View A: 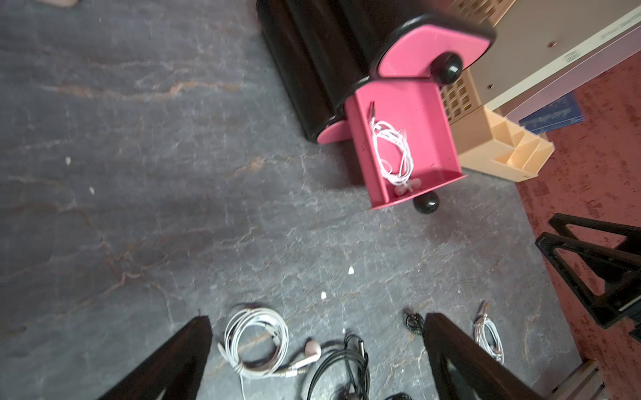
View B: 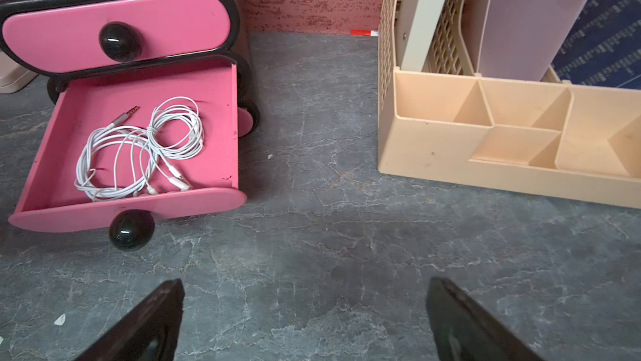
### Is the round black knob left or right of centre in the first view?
Right.

